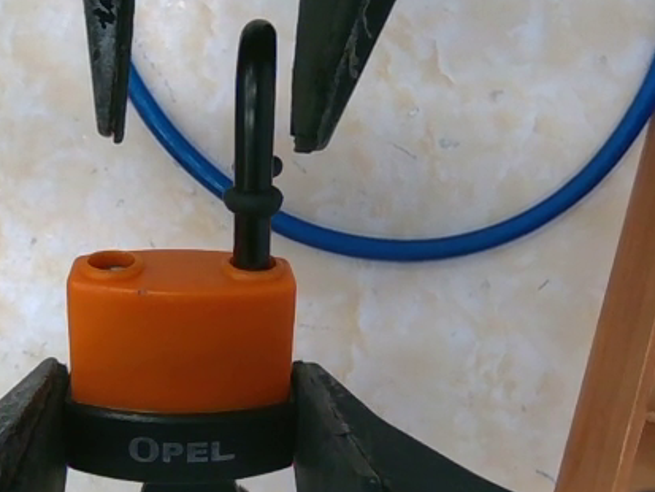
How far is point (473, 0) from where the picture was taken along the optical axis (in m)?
0.403

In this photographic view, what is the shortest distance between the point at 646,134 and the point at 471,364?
0.520 feet

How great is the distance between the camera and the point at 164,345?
4.55 inches

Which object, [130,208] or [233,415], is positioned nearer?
[233,415]

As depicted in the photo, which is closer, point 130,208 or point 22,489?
point 22,489

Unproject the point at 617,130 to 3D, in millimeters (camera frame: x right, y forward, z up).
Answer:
(152, 400, 61)

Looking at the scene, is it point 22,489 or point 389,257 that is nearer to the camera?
point 22,489

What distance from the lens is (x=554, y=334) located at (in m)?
0.388

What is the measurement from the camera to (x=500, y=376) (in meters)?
0.381

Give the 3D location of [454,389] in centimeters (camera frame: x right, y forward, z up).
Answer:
(6.5, 37.6, -7.6)

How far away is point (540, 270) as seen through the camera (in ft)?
1.284

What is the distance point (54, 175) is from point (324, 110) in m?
0.265

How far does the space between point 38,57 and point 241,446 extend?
1.014 ft

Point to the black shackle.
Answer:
(252,135)

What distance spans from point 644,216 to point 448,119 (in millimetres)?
111

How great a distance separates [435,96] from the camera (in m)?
0.393

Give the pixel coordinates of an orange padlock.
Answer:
(178, 313)

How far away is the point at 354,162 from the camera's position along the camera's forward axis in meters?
0.382

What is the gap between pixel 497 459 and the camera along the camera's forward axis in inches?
14.79
